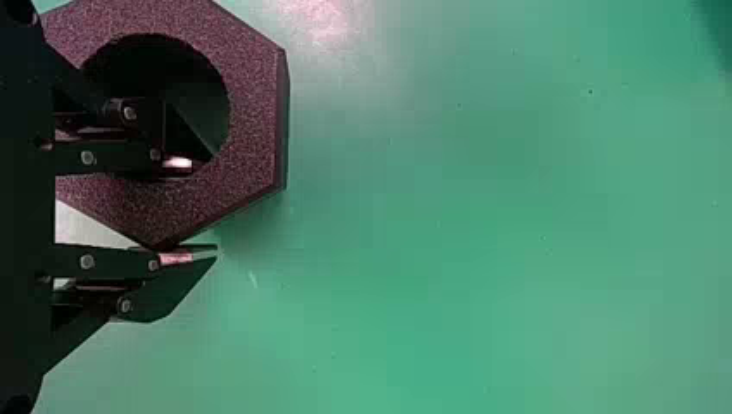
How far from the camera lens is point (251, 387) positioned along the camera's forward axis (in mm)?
206

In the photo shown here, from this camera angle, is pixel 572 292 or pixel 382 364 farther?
pixel 572 292

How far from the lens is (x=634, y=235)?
26.5cm

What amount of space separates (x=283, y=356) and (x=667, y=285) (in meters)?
0.282

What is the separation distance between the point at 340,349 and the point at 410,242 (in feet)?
0.244

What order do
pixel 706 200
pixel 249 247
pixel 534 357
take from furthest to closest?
pixel 706 200 > pixel 534 357 > pixel 249 247

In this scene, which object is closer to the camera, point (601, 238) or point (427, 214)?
point (427, 214)

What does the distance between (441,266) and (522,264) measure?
0.058 meters

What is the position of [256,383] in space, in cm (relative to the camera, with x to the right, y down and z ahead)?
(-6.2, 9.7, 20.6)

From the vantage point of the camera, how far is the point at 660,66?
0.838 feet

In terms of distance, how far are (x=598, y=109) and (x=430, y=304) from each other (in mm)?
171

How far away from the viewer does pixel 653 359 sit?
28.1 cm

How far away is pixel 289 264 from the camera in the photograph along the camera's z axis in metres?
0.205

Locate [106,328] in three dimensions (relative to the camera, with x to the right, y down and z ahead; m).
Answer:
(-0.131, 0.059, 0.185)

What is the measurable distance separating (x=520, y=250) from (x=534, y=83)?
0.349 feet

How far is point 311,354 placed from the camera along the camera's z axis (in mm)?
213

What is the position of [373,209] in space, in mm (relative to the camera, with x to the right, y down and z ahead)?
(3, -1, 214)

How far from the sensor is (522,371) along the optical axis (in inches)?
9.90

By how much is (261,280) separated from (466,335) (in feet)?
0.436

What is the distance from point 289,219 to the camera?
0.202 m

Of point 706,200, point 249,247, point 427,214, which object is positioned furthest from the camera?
point 706,200

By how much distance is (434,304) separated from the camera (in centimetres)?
23.0

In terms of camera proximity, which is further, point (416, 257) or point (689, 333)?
point (689, 333)
